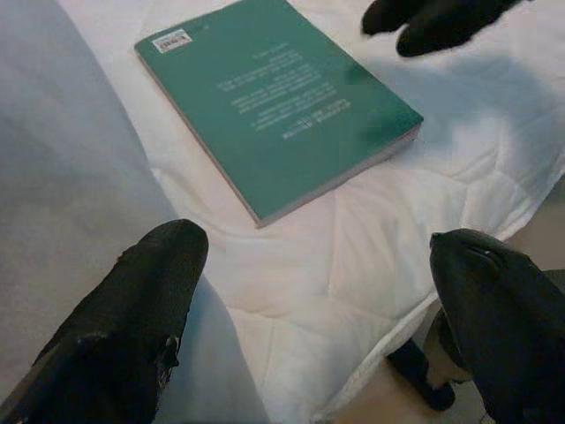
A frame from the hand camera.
- In three-dimensional space, how far apart are pixel [262, 54] and pixel [356, 89], in meters? Roughly is fine.
- Looks like 0.09 meters.
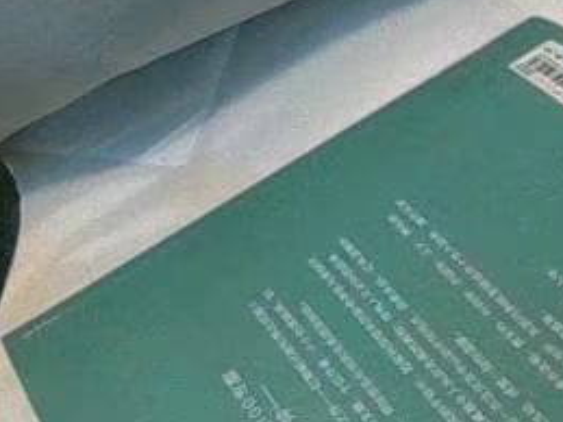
- In three-dimensional space, how far apart are pixel [316, 218] and pixel [48, 233], in meters? Roughly is fine.
- Looks like 0.09 meters.
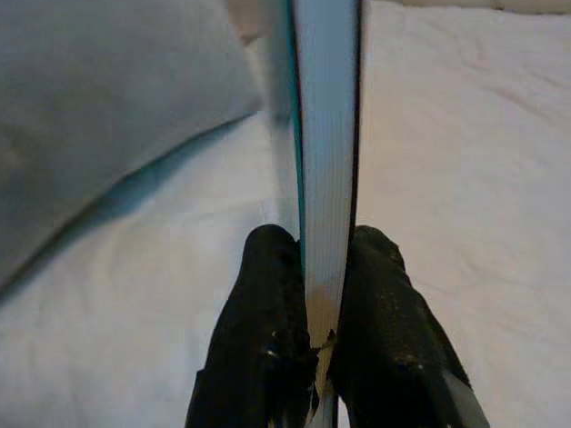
- In three-dimensional space, how far apart are pixel [383, 246] and pixel [211, 68], in meters? Roughly is fine.
- Looks like 0.34 meters.
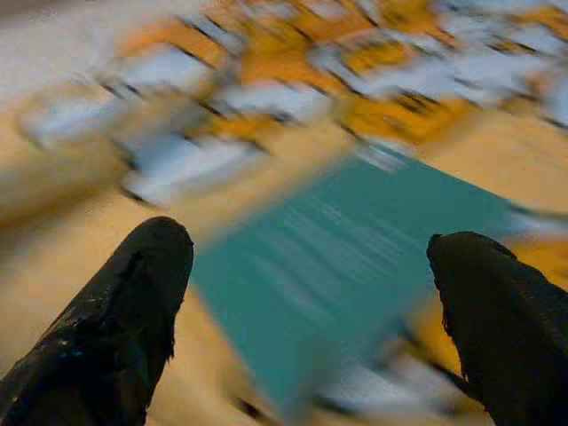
- In three-dimensional space, how far apart are pixel [459, 272] and pixel [114, 347], in meters? Roughly is fine.
- Looks like 0.08 meters.
